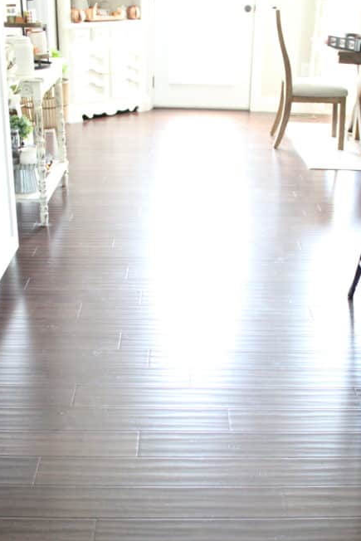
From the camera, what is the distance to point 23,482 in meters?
2.02

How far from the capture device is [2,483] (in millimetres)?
2019

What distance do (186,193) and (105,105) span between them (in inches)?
97.3

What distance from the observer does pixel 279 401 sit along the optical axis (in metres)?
2.45

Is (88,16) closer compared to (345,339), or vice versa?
(345,339)

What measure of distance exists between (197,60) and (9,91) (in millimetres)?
3854

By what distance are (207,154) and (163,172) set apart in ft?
2.18

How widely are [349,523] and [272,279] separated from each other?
167 cm

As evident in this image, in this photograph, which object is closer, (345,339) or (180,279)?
(345,339)

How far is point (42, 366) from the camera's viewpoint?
263 cm

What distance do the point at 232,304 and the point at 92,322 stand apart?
60 cm

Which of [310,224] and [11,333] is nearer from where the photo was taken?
[11,333]

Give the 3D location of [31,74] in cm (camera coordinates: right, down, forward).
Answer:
(-74, -97, 382)

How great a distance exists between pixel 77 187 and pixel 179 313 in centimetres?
188

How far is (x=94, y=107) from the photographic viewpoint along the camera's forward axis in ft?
22.1

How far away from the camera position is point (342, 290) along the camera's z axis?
10.9 feet

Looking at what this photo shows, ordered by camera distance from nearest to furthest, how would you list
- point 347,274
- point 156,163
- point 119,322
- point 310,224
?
point 119,322, point 347,274, point 310,224, point 156,163

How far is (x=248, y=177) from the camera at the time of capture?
507 cm

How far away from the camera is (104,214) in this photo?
4240 millimetres

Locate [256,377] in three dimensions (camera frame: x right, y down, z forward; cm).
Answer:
(27, 38, 259)

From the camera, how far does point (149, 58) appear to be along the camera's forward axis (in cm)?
727

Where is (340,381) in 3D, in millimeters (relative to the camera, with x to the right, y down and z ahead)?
(560, 387, 2579)

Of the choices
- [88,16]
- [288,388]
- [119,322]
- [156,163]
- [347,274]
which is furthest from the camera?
[88,16]
